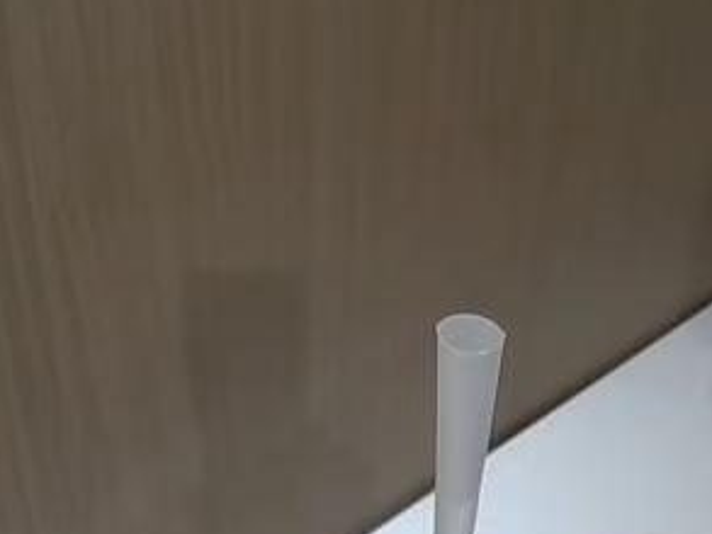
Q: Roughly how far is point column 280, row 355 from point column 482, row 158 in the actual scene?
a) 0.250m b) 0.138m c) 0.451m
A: b
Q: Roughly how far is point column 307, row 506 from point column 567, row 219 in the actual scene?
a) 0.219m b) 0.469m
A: a
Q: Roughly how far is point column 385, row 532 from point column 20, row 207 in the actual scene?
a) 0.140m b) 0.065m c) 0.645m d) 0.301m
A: d
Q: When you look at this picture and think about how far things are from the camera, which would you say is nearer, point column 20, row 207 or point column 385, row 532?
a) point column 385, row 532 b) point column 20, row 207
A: b
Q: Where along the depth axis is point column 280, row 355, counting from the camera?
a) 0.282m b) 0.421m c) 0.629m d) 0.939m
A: b
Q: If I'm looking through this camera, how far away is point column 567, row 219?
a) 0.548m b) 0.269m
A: a
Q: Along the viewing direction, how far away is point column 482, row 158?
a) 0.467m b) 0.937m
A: a
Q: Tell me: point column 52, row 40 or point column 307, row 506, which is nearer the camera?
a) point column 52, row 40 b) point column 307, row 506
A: a
